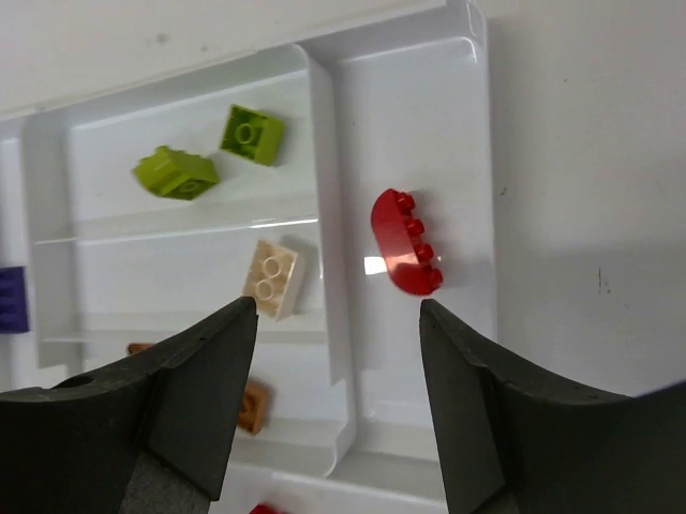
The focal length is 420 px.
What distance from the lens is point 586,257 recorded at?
0.758 ft

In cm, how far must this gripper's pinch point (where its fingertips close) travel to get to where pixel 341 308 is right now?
12.1

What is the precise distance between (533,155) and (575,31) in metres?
0.070

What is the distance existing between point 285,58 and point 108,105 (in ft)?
0.520

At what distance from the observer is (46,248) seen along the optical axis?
0.349 m

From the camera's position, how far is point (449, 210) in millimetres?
255

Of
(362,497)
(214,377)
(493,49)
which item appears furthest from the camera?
(362,497)

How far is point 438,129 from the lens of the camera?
0.256 metres

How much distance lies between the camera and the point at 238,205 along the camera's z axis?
0.306m

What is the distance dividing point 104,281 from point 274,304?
180mm

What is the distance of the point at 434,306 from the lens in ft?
0.435

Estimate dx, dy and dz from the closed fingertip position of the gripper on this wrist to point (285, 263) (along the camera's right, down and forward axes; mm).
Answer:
(-37, -13, 125)

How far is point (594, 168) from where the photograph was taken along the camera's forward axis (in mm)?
228

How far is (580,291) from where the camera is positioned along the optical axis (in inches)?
9.17

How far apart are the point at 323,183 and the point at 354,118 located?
52 mm

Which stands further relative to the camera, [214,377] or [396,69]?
[396,69]

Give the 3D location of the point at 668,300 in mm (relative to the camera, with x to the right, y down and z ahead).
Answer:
(166, 24, 218)

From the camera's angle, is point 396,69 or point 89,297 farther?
point 89,297

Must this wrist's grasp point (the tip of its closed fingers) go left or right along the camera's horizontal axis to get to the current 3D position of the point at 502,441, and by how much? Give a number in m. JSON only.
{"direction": "right", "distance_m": 0.029}

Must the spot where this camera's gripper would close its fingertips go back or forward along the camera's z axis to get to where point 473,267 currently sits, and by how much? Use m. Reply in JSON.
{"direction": "forward", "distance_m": 0.102}

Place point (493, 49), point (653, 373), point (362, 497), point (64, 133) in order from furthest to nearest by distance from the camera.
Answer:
point (64, 133)
point (362, 497)
point (493, 49)
point (653, 373)

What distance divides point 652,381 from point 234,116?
0.963ft

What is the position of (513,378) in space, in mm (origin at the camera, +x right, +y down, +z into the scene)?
(30, 23, 78)

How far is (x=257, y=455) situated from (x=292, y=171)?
197 mm

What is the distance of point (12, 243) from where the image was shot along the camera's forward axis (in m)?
0.401

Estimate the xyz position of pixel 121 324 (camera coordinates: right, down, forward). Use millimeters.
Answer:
(-194, 60, 351)

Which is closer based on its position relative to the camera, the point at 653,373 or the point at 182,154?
the point at 653,373
